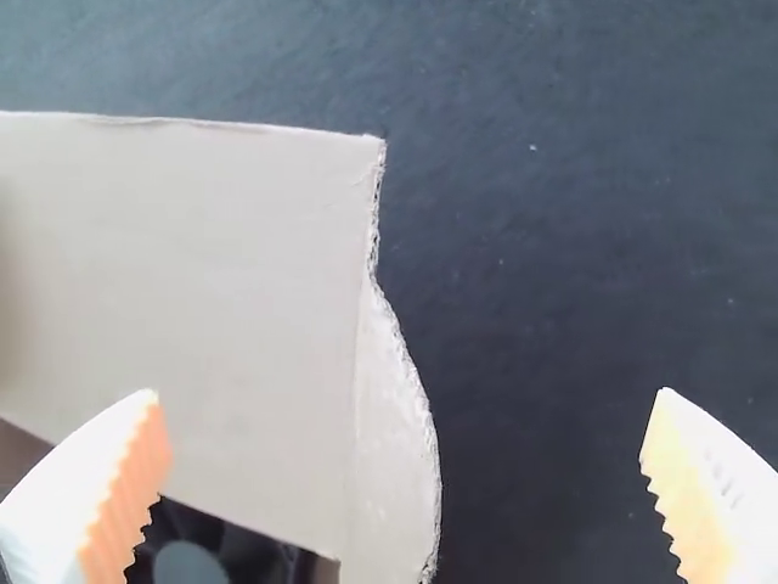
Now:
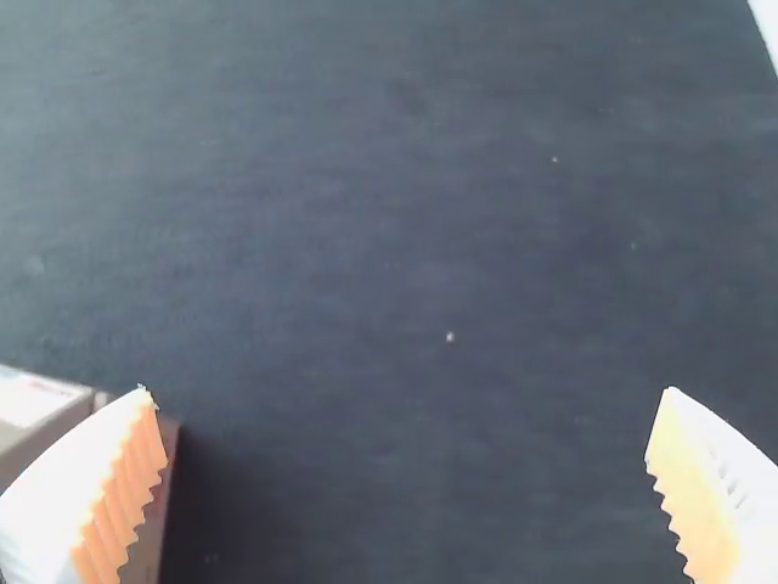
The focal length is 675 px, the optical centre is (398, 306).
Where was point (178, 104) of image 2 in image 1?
[486, 67]
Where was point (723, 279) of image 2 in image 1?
out of view
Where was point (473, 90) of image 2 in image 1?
out of view
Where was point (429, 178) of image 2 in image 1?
out of view
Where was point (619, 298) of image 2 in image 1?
out of view
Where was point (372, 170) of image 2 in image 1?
[745, 258]
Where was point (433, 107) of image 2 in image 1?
out of view
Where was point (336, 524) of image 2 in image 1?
out of view
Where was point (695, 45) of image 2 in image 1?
out of view
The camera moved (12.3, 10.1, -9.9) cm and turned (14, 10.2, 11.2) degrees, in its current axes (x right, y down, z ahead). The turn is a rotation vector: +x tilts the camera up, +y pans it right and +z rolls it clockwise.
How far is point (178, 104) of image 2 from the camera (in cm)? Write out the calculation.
Match in image 1: (486, 67)
Lens distortion: too large to triangulate
Depth ≈ 42.2 cm
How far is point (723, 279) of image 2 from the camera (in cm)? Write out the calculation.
Match in image 1: out of view, so can't triangulate
Depth ≈ 35.0 cm
